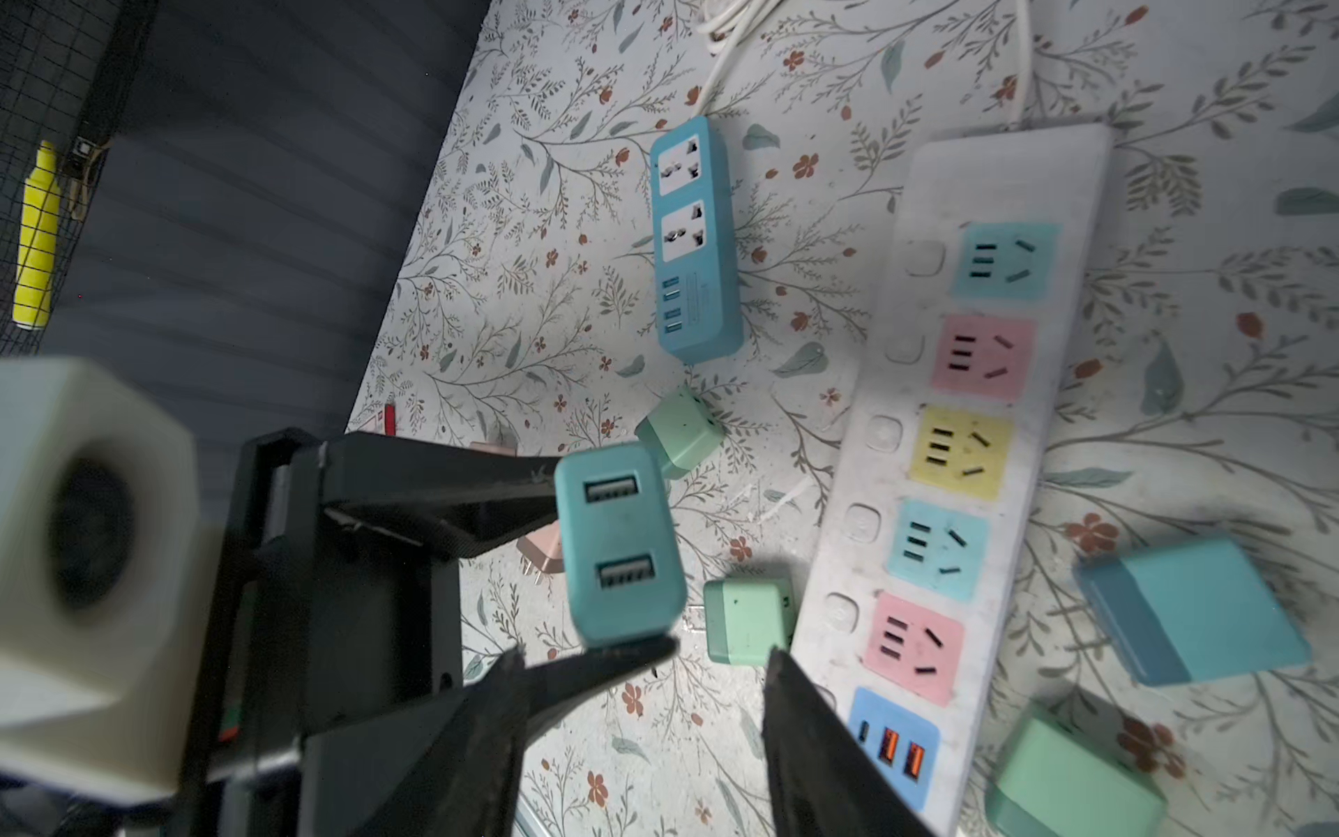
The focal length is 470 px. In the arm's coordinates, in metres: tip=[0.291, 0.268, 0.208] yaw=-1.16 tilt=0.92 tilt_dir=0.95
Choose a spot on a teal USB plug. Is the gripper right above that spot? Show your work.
Teal USB plug: pixel (621, 550)
Spot straight below the gripper: (834, 603)
Offset right in the image ≈ -0.004 m
Offset up in the image ≈ 0.023 m
Image right, in the arm's axes = (cos(yaw), sin(yaw)) = (cos(-1.16), sin(-1.16)) = (0.399, -0.917)
Image up, in the arm's axes = (-sin(yaw), cos(yaw)) = (0.917, 0.399)
Move = offset right × image right + offset up × image up = -0.004 × (0.399, -0.917) + 0.023 × (0.917, 0.399) = (0.019, 0.013) m
New position = tip + move = (0.291, 0.268) + (0.019, 0.013) = (0.310, 0.281) m
Distance to move = √(0.019² + 0.013²) = 0.023 m
Lined up (within 0.02 m)? 0.023 ≥ 0.02, so no
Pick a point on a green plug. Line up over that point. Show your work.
Green plug: pixel (681, 431)
Spot straight below the gripper: (834, 603)
Offset right in the image ≈ -0.084 m
Offset up in the image ≈ 0.093 m
Image right, in the arm's axes = (cos(yaw), sin(yaw)) = (cos(-1.16), sin(-1.16)) = (0.399, -0.917)
Image up, in the arm's axes = (-sin(yaw), cos(yaw)) = (0.917, 0.399)
Move = offset right × image right + offset up × image up = -0.084 × (0.399, -0.917) + 0.093 × (0.917, 0.399) = (0.052, 0.114) m
New position = tip + move = (0.291, 0.268) + (0.052, 0.114) = (0.343, 0.382) m
Distance to move = √(0.052² + 0.114²) = 0.125 m
Already lined up (within 0.02 m)? 0.125 ≥ 0.02, so no
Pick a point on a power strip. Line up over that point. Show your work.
Power strip: pixel (904, 608)
Spot straight below the gripper: (834, 603)
Offset right in the image ≈ 0.030 m
Offset up in the image ≈ -0.001 m
Image right, in the arm's axes = (cos(yaw), sin(yaw)) = (cos(-1.16), sin(-1.16)) = (0.399, -0.917)
Image up, in the arm's axes = (-sin(yaw), cos(yaw)) = (0.917, 0.399)
Move = offset right × image right + offset up × image up = 0.030 × (0.399, -0.917) + (-0.001) × (0.917, 0.399) = (0.011, -0.028) m
New position = tip + move = (0.291, 0.268) + (0.011, -0.028) = (0.302, 0.240) m
Distance to move = √(0.011² + (-0.028)²) = 0.030 m
Already lined up (within 0.02 m)? 0.030 ≥ 0.02, so no
